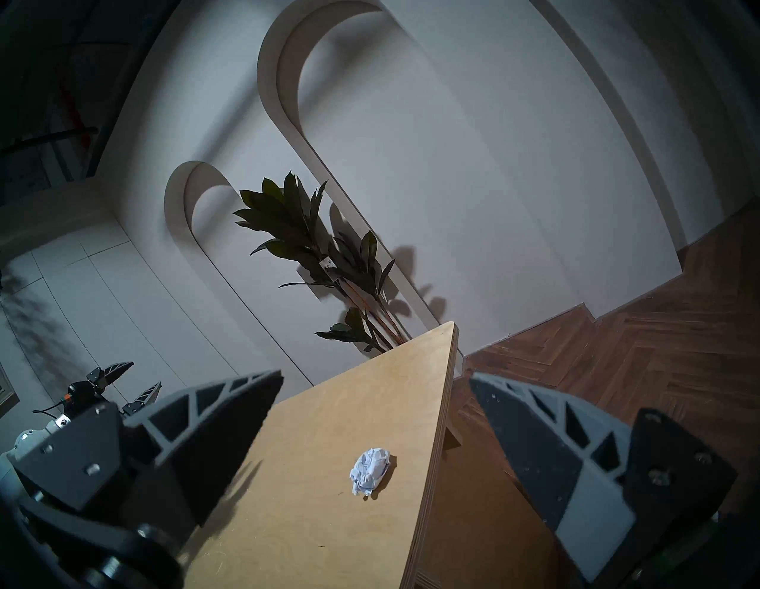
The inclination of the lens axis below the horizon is 11°.
